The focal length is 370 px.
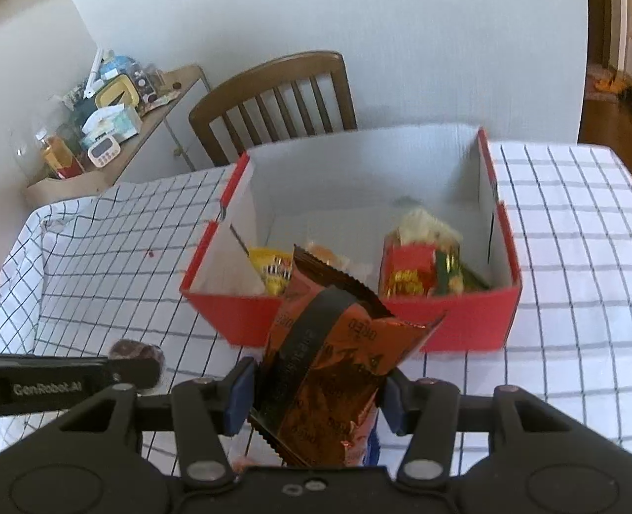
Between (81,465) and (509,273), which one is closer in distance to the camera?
(81,465)

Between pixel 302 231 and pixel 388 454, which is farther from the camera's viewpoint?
pixel 302 231

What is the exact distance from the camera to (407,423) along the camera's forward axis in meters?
0.09

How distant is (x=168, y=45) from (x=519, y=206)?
1172mm

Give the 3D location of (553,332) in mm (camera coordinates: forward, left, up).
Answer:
(293, -227, -69)

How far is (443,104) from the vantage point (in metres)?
1.10

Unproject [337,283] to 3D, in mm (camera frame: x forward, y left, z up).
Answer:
(139, -8, -10)

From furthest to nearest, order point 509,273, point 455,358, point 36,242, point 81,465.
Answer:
point 36,242 → point 455,358 → point 509,273 → point 81,465

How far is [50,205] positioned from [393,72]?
103.8 centimetres

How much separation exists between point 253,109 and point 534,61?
0.89m

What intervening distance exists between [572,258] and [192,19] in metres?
1.19

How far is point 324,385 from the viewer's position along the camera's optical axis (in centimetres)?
12.2

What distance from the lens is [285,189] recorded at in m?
0.47

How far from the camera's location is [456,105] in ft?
3.57

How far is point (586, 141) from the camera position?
1.53 m

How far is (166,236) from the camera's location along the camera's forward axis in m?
0.55

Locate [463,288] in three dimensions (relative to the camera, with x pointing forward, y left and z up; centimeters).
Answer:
(28.9, -12.2, -2.5)

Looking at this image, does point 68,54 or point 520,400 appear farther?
point 68,54

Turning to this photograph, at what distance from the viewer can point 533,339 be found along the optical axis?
0.971 feet

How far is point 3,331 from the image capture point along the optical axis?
516 mm

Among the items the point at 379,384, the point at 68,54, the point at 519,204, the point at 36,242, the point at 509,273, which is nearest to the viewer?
the point at 379,384

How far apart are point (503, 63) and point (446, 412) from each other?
121.1 cm

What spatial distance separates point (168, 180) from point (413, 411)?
2.253 ft
